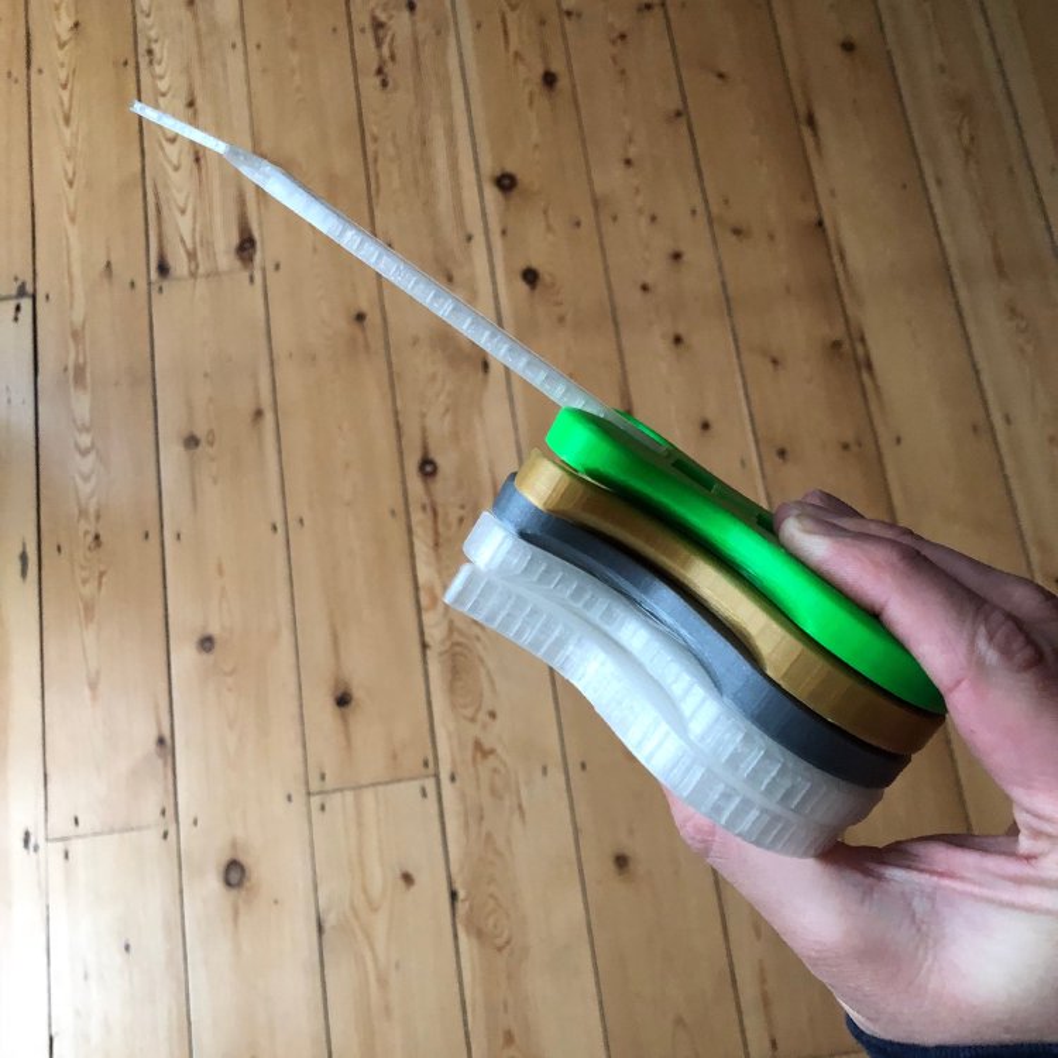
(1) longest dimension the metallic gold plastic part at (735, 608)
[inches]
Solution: 3.7 inches
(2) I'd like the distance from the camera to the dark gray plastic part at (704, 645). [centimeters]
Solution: 31.0 centimeters
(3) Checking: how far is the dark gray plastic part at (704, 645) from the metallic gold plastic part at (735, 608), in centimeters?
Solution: 0.9 centimeters
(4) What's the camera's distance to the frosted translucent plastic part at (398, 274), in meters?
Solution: 0.346 meters
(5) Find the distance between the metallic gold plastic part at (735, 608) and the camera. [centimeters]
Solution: 30.9 centimeters
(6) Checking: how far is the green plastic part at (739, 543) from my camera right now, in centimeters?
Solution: 31.5 centimeters
